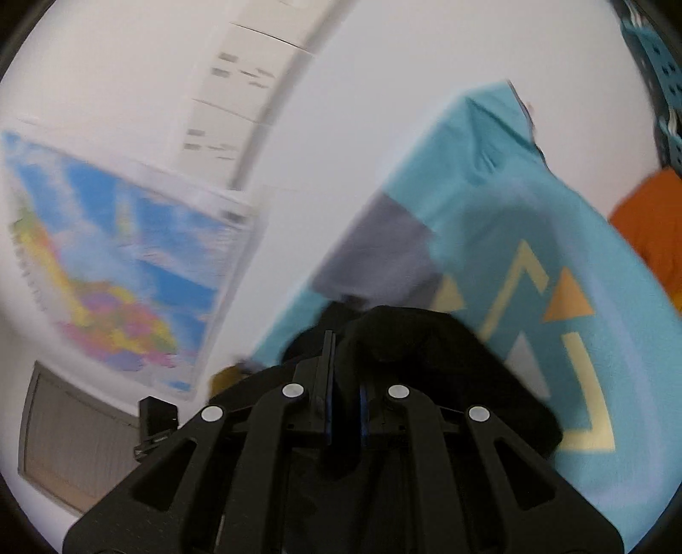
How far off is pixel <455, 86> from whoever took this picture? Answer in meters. 0.193 meters
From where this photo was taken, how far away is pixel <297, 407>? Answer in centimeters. 7.4 centimeters
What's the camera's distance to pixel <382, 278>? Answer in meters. 0.307 meters
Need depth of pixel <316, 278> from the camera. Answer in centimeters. 35.6 centimeters
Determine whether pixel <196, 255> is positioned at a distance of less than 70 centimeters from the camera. Yes
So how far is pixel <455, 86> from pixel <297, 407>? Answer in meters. 0.287 meters
